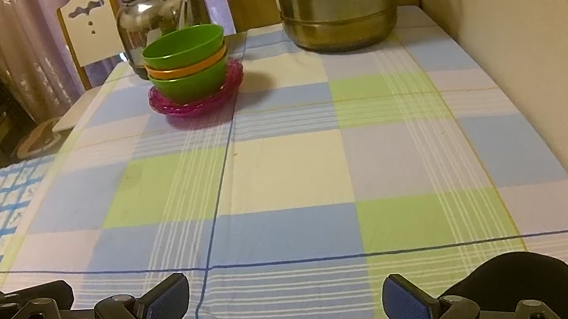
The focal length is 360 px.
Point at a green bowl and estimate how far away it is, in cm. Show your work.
Pixel: (196, 86)
Endpoints: (161, 92), (226, 72)
Apparent size = sqrt((226 - 161)^2 + (92 - 72)^2) = 68 px
Physical size ≈ 11.6 cm
Distance = focal length * physical size / apparent size = 360 * 11.6 / 68 = 61.4 cm
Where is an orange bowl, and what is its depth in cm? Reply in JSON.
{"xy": [164, 75], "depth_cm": 55.7}
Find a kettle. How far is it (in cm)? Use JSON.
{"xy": [159, 7], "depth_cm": 68.6}
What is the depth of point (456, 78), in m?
0.564
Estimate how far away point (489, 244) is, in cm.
33.6
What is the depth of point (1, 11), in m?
1.464
